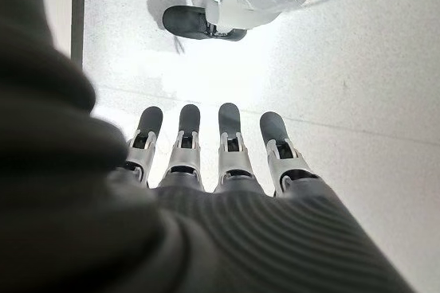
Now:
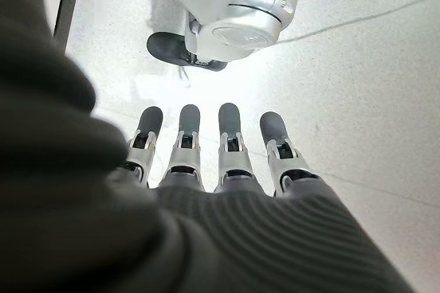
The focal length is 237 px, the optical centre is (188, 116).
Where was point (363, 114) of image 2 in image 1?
[393, 65]
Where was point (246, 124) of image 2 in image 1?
[271, 90]
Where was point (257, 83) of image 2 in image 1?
[279, 47]
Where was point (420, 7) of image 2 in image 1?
out of view
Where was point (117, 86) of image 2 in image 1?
[138, 68]
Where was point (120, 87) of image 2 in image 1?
[141, 69]
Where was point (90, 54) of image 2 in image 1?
[107, 39]
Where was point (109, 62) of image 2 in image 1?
[127, 45]
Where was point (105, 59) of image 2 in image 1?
[122, 42]
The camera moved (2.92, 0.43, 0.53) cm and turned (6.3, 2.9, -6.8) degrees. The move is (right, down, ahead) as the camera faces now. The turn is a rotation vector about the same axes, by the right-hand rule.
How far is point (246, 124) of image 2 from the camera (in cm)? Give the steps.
In image 1: (271, 90)
Lens distortion: small
Without the rotation = (271, 90) rotated by (-6.3, -2.9, 6.8) degrees = (258, 125)
Disparity in x = 258 - 246 = 12 px
Pixels from centre = 258 - 188 = 70 px
Depth = (focal length * move right - pixels from centre * move ahead) / disparity = (237 * 2.92 - 70 * 0.53) / 12 = (692.04 - 37.1) / 12 = 654.94 / 12 = 54.6 cm
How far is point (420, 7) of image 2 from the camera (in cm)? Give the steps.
In image 1: out of view, so can't triangulate
Estimated depth: about 48.4 cm
